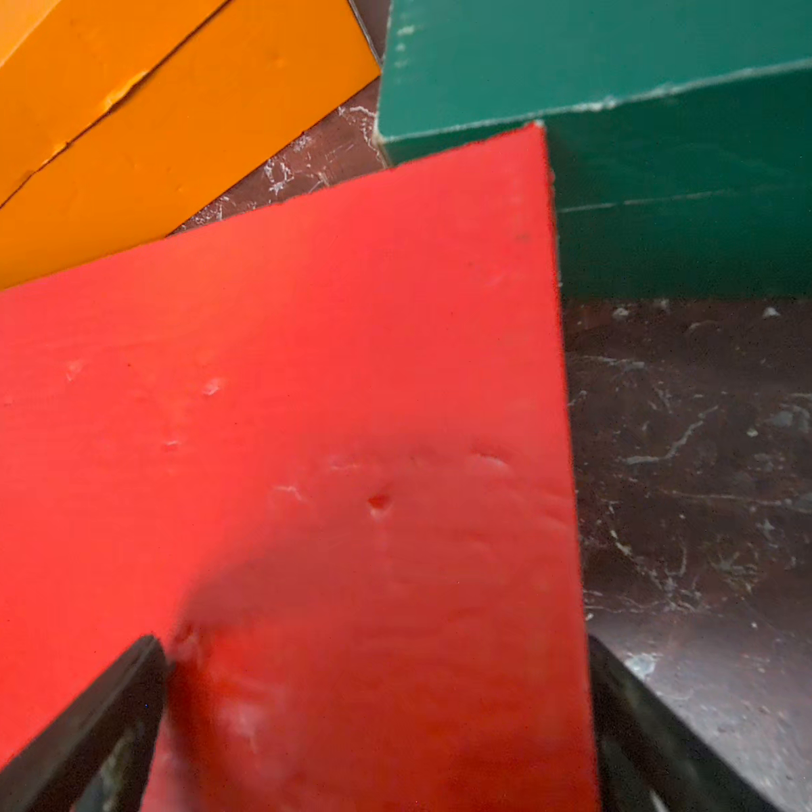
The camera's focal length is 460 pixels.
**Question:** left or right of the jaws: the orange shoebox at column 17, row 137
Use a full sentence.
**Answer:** Measured against the claw, the orange shoebox at column 17, row 137 lies left.

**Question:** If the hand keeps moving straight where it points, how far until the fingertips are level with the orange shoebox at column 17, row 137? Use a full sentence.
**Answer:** Projected onto the approach axis, the distance from the fingertips to the orange shoebox at column 17, row 137 comes to 18.4 centimeters.

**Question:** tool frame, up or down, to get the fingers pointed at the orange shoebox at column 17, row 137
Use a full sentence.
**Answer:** In the gripper's own frame, the vertical direction toward the orange shoebox at column 17, row 137 is up.

